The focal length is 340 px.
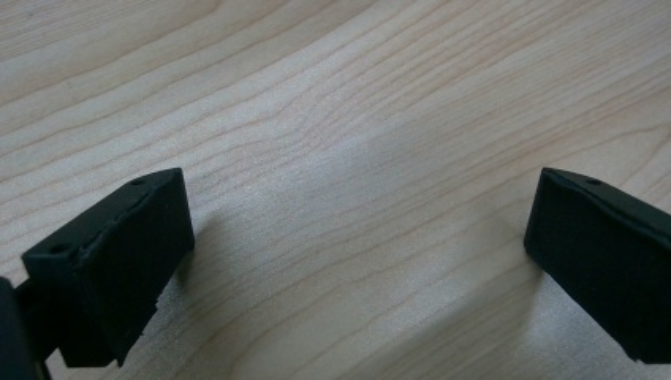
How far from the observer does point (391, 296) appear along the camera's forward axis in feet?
0.303

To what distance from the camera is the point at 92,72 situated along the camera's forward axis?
11.9 cm

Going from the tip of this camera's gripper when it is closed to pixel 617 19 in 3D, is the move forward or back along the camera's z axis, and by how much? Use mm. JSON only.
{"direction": "forward", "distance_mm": 19}

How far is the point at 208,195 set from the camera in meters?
0.103

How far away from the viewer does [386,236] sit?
9.9cm

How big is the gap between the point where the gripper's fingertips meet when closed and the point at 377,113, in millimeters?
28

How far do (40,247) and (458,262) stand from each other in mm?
92

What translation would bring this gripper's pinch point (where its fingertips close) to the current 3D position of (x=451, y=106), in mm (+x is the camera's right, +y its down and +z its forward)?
(29, -30, 4)

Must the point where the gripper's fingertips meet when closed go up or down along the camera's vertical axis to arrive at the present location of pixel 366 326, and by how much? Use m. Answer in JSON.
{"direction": "down", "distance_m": 0.034}

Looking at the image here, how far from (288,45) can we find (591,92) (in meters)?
0.108

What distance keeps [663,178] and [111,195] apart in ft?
0.502

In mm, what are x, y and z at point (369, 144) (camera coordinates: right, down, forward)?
(11, -14, 110)

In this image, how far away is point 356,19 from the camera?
130 mm

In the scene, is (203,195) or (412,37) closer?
(203,195)

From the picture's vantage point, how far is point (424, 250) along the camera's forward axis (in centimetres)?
9.7

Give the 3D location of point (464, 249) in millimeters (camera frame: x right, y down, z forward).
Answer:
(37, 17, 97)

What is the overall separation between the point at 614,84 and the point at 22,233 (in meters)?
0.196

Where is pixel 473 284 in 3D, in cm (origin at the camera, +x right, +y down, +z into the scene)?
(3.8, 2.6, 9.4)

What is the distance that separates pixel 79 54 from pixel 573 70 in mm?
177

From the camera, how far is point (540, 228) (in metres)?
0.082

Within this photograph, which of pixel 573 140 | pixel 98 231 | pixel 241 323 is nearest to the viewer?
pixel 98 231

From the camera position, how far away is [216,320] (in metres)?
0.090

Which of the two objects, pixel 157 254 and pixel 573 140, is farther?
pixel 573 140

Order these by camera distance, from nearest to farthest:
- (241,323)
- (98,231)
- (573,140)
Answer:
(98,231) < (241,323) < (573,140)

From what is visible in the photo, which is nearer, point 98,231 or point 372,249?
point 98,231

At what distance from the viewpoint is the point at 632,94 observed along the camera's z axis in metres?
0.118

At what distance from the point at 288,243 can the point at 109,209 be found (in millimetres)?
46
